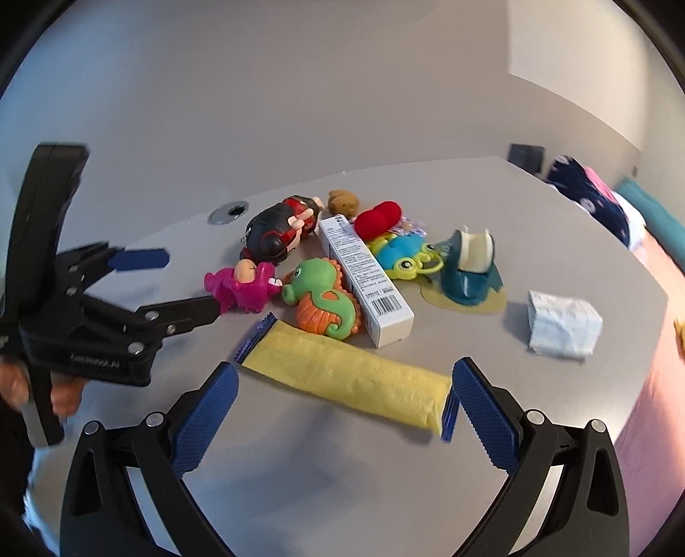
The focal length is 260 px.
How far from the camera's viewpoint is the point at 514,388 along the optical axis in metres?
0.150

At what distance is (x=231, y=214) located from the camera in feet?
1.107

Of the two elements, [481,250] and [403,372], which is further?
[481,250]

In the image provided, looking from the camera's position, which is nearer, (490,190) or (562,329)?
(562,329)

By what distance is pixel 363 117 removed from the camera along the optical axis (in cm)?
34.6

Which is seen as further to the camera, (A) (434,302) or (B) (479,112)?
(B) (479,112)

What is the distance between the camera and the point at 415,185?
359 millimetres

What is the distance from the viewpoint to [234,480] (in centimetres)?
12.1

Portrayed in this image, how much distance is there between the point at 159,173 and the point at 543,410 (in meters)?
0.506

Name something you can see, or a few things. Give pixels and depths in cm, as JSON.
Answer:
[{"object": "yellow wrapper", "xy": [351, 377], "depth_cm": 15.0}, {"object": "crumpled paper", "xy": [561, 328], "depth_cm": 15.4}]

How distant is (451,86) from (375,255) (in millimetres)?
394

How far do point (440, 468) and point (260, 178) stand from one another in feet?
1.335

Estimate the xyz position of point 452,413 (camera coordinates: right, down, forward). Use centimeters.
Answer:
(6.8, 7.9, 14.3)

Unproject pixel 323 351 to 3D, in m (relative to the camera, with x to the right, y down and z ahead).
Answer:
(-0.013, 0.039, 0.163)

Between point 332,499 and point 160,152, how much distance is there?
42.9 centimetres

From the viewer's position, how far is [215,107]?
25.9 cm

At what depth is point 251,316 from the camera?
8.29 inches

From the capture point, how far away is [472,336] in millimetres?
184
